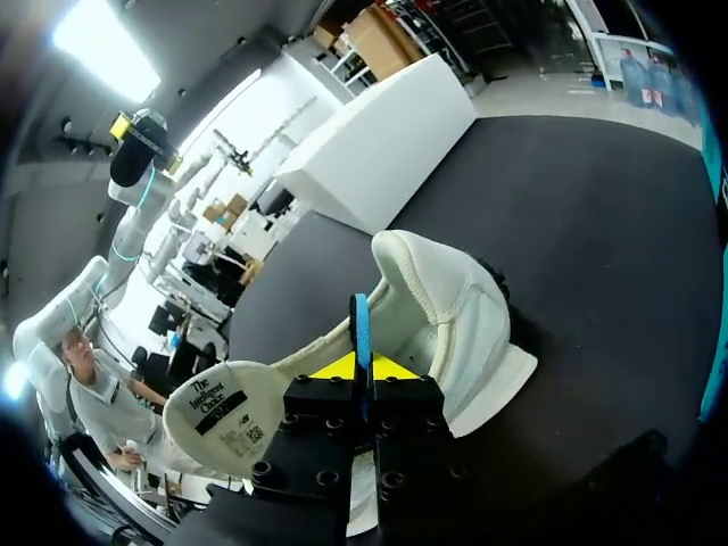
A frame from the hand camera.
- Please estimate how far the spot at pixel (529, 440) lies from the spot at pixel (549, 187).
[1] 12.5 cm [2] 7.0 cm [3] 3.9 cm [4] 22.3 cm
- [4] 22.3 cm
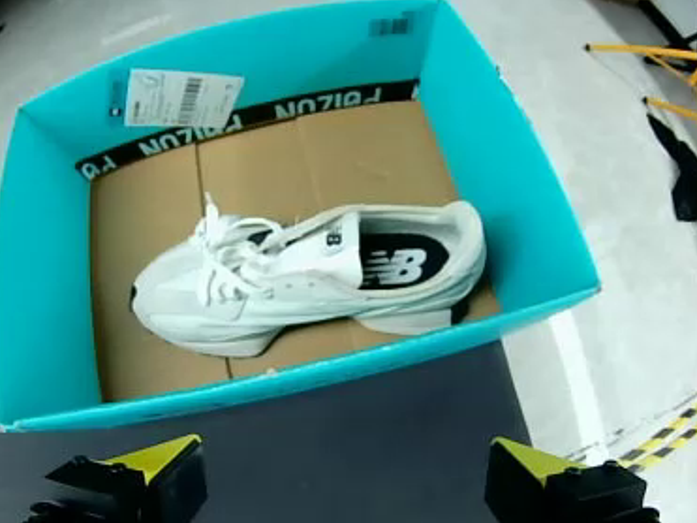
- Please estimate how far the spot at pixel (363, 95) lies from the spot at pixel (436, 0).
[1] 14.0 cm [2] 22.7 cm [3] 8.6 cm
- [1] 14.0 cm
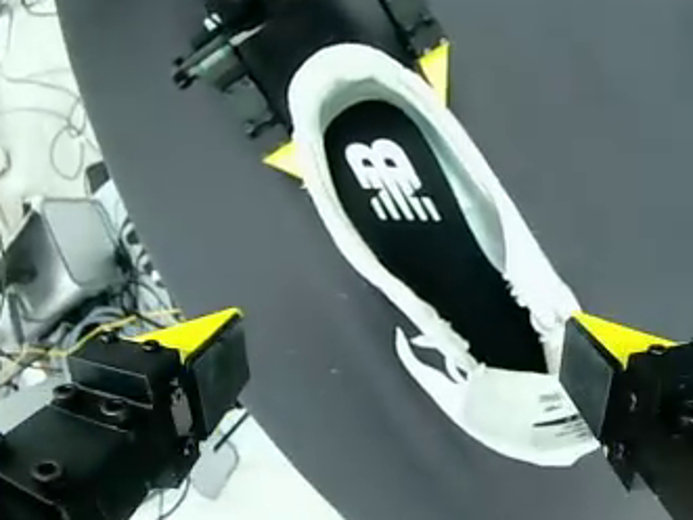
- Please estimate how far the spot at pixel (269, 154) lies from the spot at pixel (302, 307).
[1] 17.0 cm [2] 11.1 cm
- [2] 11.1 cm
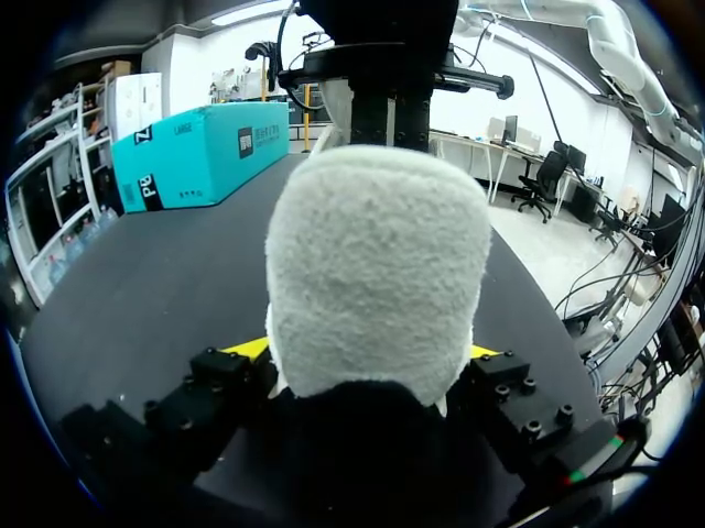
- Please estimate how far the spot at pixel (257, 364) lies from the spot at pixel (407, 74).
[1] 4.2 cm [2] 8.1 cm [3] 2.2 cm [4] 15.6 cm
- [4] 15.6 cm
